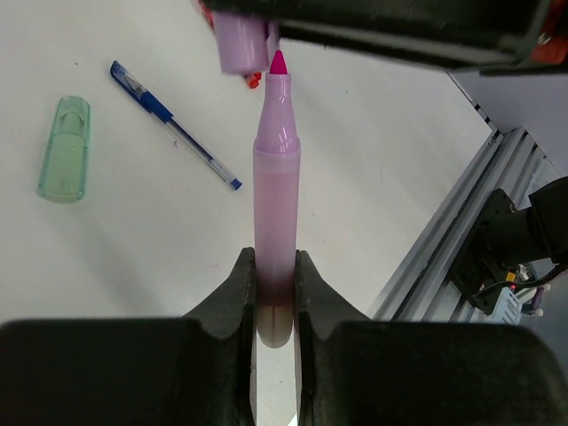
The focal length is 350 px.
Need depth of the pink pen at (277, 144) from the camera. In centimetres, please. Around 9.7 cm.
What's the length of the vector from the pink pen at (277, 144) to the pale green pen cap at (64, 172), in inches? About 8.1 in.
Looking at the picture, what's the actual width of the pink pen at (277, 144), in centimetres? Best guess: 1.3 cm.
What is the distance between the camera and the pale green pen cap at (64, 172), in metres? 0.237 m or so.
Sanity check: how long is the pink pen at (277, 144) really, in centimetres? 10.0 cm or so.
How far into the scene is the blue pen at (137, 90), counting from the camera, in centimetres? I'd say 29.1 cm.
